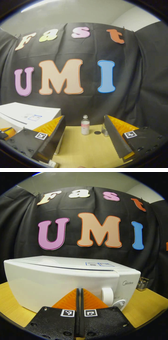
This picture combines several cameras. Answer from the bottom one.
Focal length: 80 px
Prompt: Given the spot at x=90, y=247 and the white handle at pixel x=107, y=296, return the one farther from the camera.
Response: spot at x=90, y=247

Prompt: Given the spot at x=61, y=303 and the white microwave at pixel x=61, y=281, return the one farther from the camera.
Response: white microwave at pixel x=61, y=281

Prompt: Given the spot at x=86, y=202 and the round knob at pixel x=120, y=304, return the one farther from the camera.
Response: spot at x=86, y=202

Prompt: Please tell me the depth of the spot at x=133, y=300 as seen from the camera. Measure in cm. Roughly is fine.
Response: 29

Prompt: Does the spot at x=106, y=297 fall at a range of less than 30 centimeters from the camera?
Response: yes

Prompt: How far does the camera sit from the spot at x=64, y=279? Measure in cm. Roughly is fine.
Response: 13

